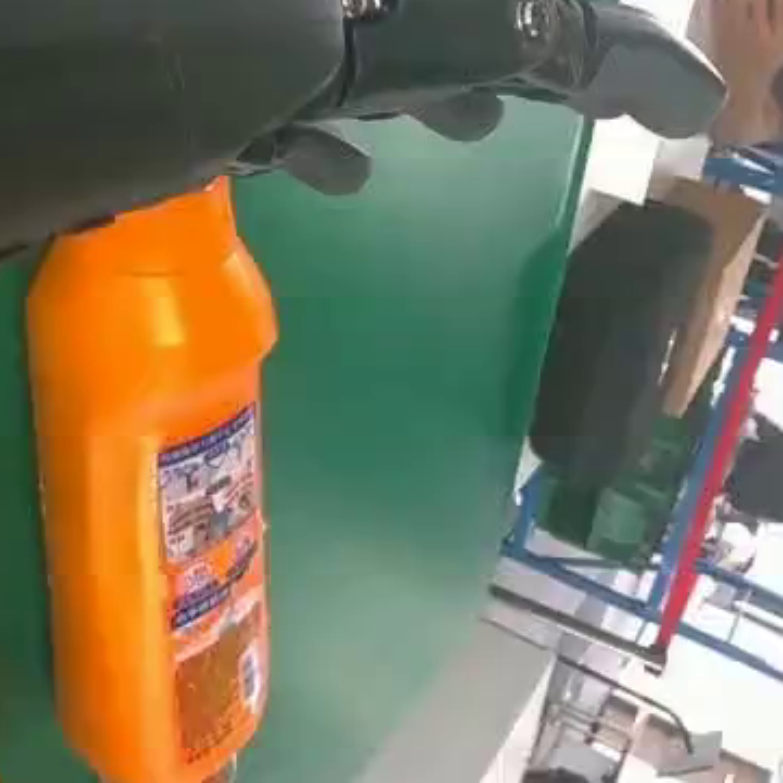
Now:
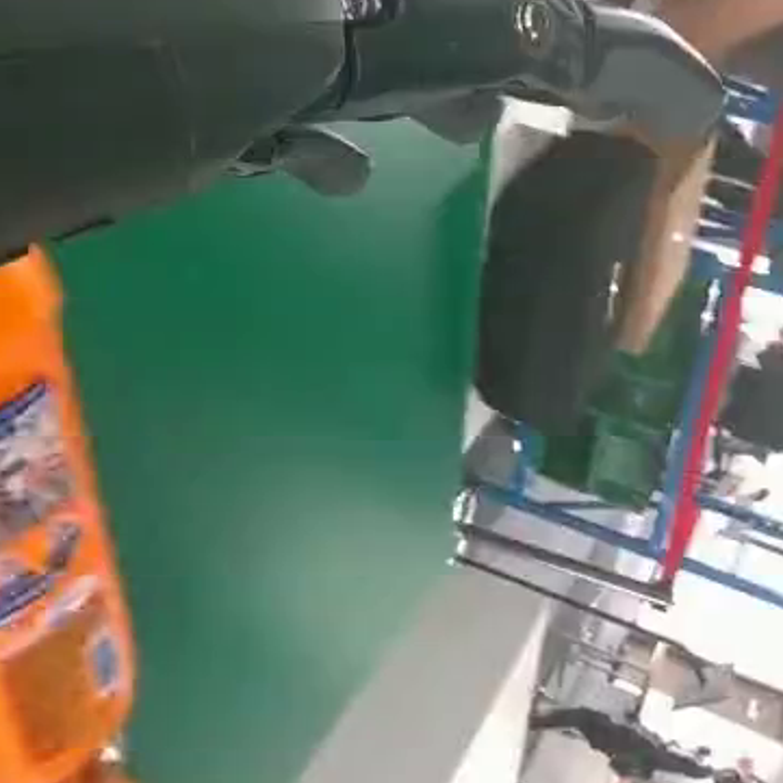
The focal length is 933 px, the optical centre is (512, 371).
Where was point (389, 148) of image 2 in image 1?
[495, 209]
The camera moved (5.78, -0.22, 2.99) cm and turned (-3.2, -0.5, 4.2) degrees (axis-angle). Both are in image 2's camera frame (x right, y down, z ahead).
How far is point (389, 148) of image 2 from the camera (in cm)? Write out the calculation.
Match in image 1: (495, 209)
Lens distortion: small
Without the rotation = (495, 209) rotated by (3.2, 0.5, -4.2) degrees = (489, 156)
Disparity in x = 489 - 389 = 100 px
Pixels from centre = 489 - 512 = -23 px
Depth = (focal length × move right - pixels from centre × move ahead) / disparity = (933 × 5.78 - (-23) × 2.99) / 100 = (5392.74 - (-68.77)) / 100 = 5461.51 / 100 = 54.6 cm
